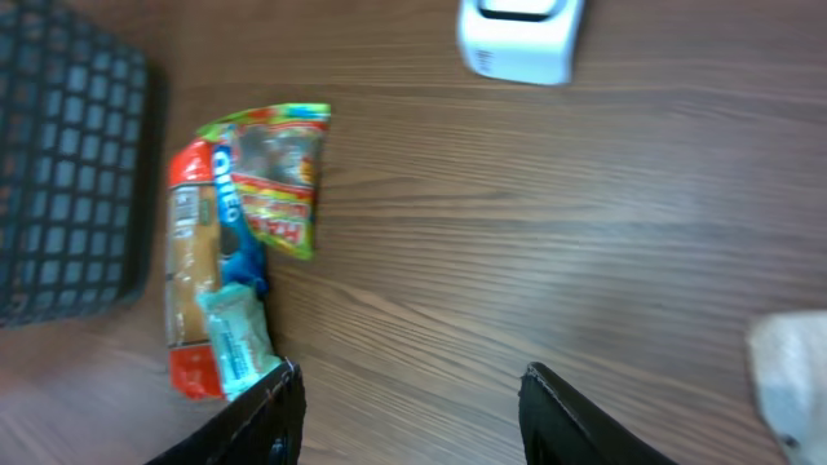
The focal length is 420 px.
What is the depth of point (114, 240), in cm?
50.6
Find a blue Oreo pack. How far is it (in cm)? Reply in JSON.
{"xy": [242, 265], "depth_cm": 45.2}
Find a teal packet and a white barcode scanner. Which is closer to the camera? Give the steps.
Teal packet: pixel (230, 305), depth ≈ 43.2 cm
White barcode scanner: pixel (514, 32), depth ≈ 32.3 cm
Depths: 32.3 < 43.2
Answer: white barcode scanner
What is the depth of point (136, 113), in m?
0.527
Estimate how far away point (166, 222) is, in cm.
55.6
